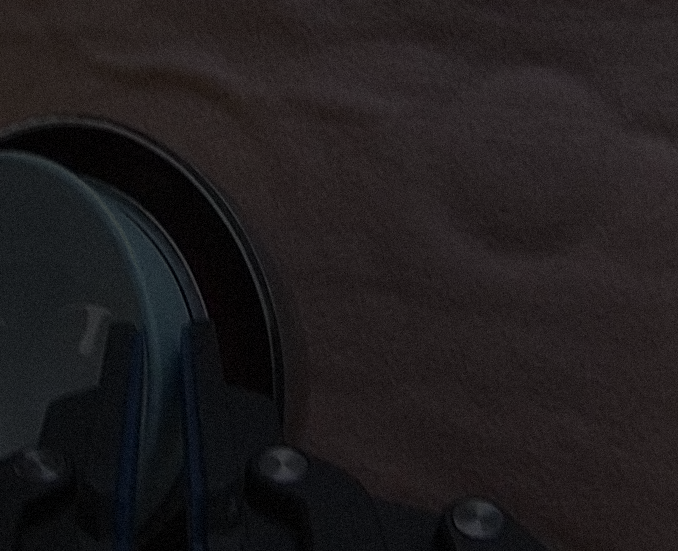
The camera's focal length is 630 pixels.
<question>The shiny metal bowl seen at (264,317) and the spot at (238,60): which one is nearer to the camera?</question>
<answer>The shiny metal bowl seen at (264,317)</answer>
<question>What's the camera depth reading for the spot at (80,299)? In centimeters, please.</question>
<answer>15.2 cm</answer>
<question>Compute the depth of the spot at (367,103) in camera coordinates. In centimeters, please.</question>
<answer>21.2 cm</answer>
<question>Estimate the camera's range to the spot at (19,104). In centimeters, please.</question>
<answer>25.2 cm</answer>
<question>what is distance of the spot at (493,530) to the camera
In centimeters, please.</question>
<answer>7.6 cm</answer>
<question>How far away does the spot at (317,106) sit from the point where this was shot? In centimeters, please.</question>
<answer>21.7 cm</answer>
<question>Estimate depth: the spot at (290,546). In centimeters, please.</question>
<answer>7.6 cm</answer>
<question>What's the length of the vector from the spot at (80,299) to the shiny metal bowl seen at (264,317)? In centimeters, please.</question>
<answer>5.2 cm</answer>
